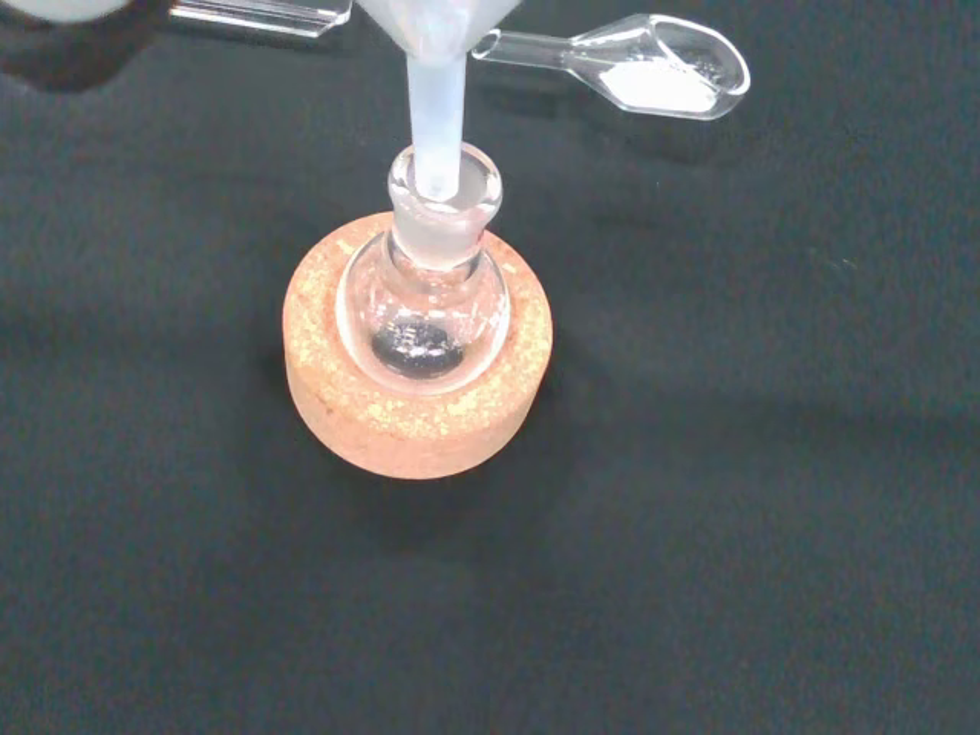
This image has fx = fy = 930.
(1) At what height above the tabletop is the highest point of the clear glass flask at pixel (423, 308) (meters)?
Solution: around 0.090 meters
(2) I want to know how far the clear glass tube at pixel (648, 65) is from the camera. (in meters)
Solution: around 0.357 meters
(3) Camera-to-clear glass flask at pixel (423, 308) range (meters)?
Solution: around 0.248 meters
